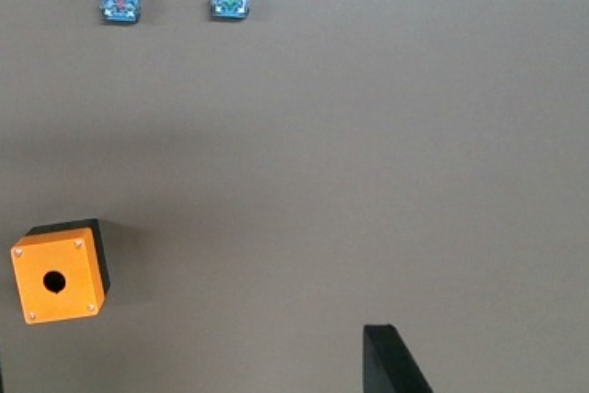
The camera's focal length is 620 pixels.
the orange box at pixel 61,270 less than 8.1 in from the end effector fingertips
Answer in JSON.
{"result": false}
